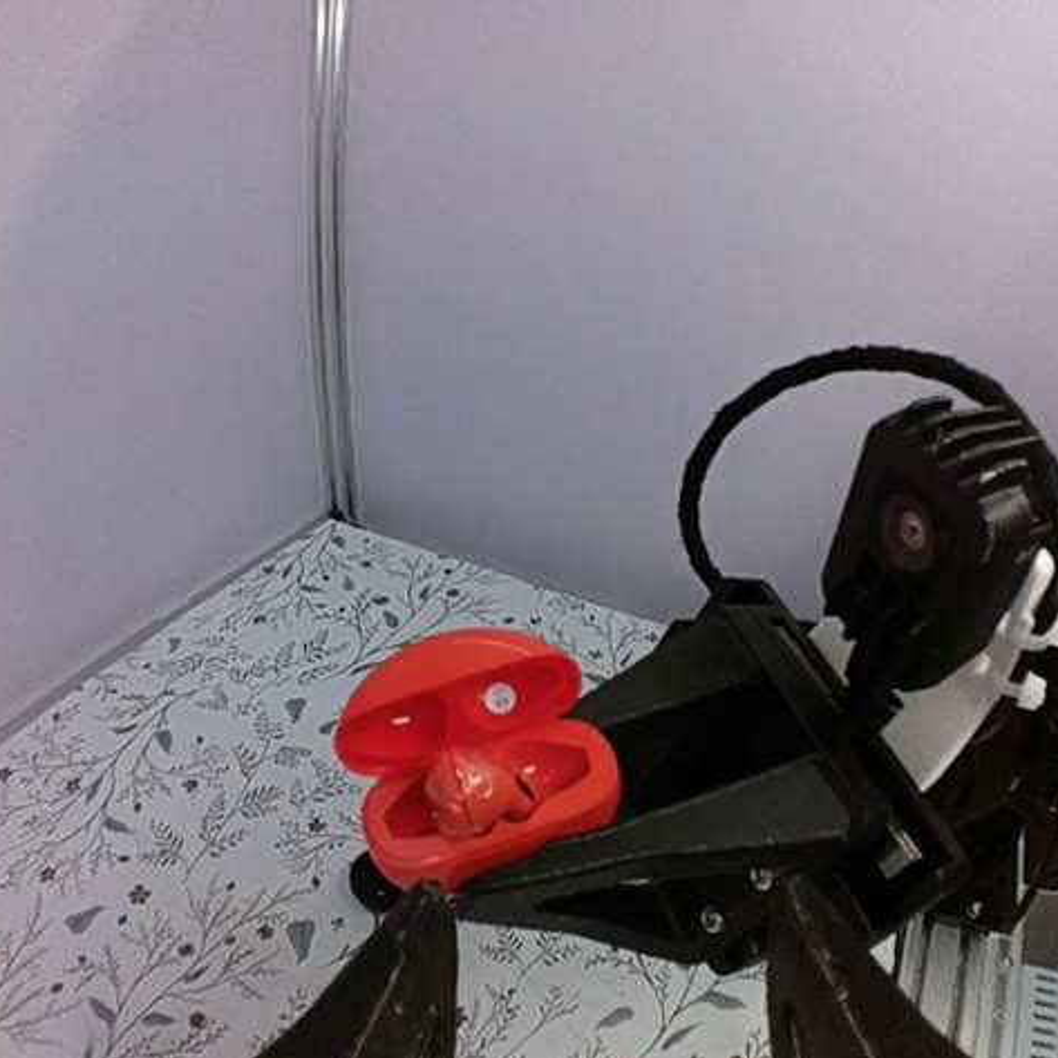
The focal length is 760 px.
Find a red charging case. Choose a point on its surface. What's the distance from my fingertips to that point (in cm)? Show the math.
Where the fingertips would meet: pixel (613, 913), depth ~ 9.4 cm
Red charging case: pixel (490, 777), depth ~ 12.3 cm
Ahead = object depth - fingertip depth = 12.3 - 9.4 = 2.9 cm
Right of the fingertips ~ -2.1 cm
Down from the fingertips ~ -1.0 cm
Straight-line distance = sqrt(ahead**2 + right**2 + down**2) = sqrt(2.9**2 + (-2.1)**2 + (-1.0)**2) = 3.7 cm
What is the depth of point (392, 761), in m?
0.130
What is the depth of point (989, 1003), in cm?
39.1
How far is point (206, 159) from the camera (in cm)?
61.0
